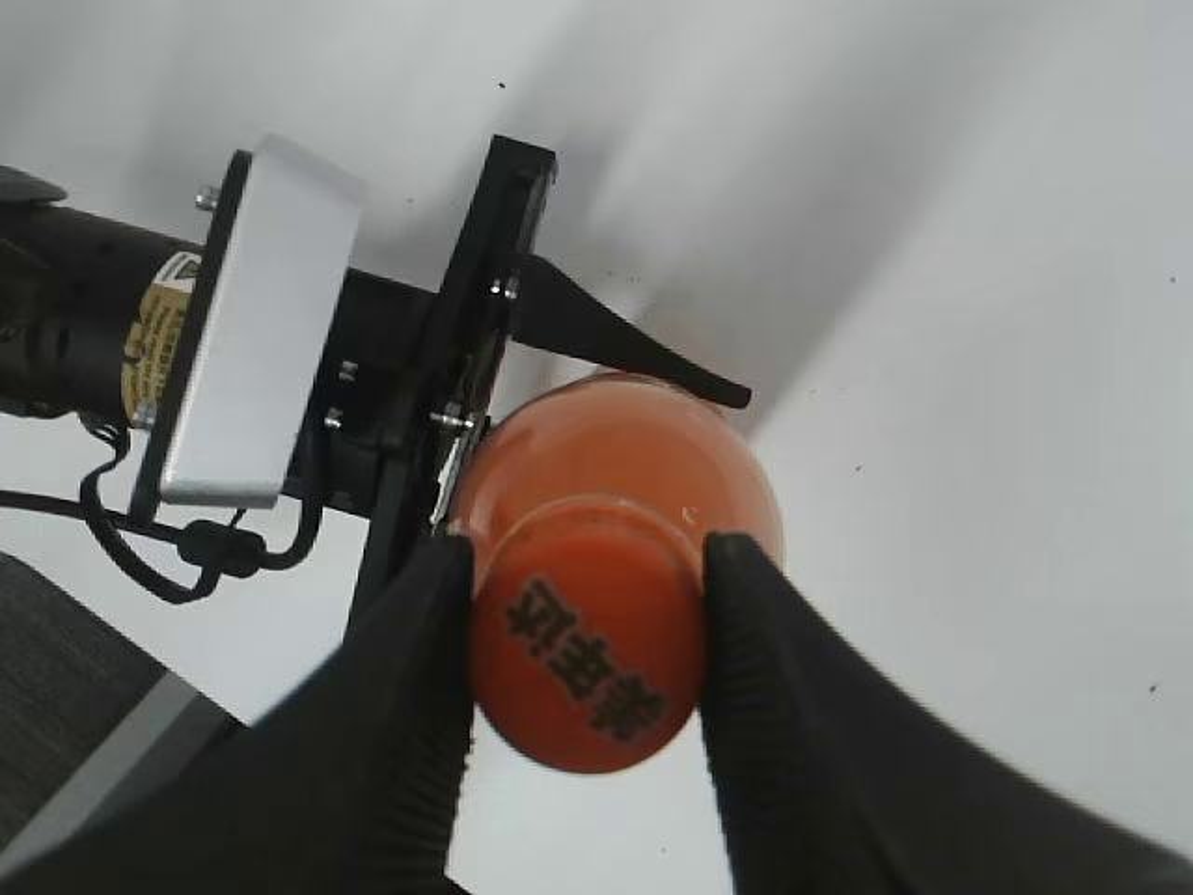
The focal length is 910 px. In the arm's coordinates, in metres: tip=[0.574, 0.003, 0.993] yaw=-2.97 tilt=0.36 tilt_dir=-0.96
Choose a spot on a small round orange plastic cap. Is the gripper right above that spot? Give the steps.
Small round orange plastic cap: pixel (589, 605)
Spot straight below the gripper: (592, 604)
Offset right in the image ~ 0.002 m
Offset up in the image ~ 0.005 m
Image right, in the arm's axes = (cos(yaw), sin(yaw)) = (cos(-2.97), sin(-2.97)) = (-0.985, -0.171)
Image up, in the arm's axes = (-sin(yaw), cos(yaw)) = (0.171, -0.985)
Move = offset right * image right + offset up * image up = 0.002 * (-0.985, -0.171) + 0.005 * (0.171, -0.985) = (-0.001, -0.005) m
Goal = tip + move = (0.574, 0.003) + (-0.001, -0.005) = (0.573, -0.002) m
Distance to move = sqrt((-0.001)**2 + (-0.005)**2) = 0.005 m
Lined up (within 0.02 m)? 0.005 < 0.02, so yes
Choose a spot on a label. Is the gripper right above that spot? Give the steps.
Label: pixel (151, 344)
Spot straight below the gripper: (592, 604)
Offset right in the image ~ -0.130 m
Offset up in the image ~ 0.032 m
Image right, in the arm's axes = (cos(yaw), sin(yaw)) = (cos(-2.97), sin(-2.97)) = (-0.985, -0.171)
Image up, in the arm's axes = (-sin(yaw), cos(yaw)) = (0.171, -0.985)
Move = offset right * image right + offset up * image up = -0.130 * (-0.985, -0.171) + 0.032 * (0.171, -0.985) = (0.134, -0.009) m
Goal = tip + move = (0.574, 0.003) + (0.134, -0.009) = (0.708, -0.006) m
Distance to move = sqrt(0.134**2 + (-0.009)**2) = 0.134 m
Lined up (within 0.02 m)? 0.134 >= 0.02, so no
